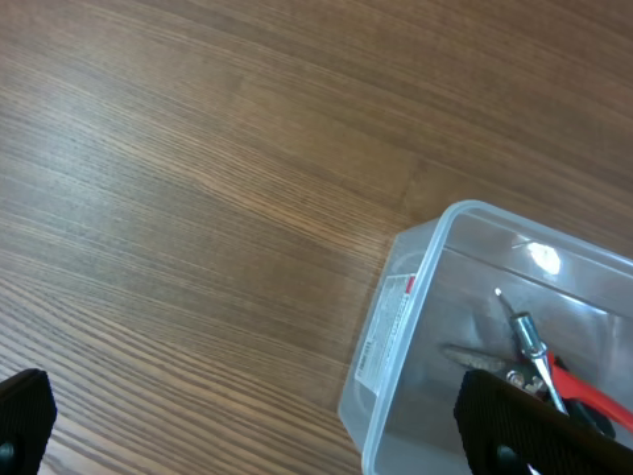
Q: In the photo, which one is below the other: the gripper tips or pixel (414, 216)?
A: The gripper tips
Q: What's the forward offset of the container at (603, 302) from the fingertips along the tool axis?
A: ~9.3 in
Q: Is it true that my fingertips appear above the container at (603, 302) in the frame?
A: No
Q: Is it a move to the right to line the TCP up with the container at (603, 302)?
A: Yes
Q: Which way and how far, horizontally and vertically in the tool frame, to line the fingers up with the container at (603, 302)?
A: 11.7 in right, 5.5 in down
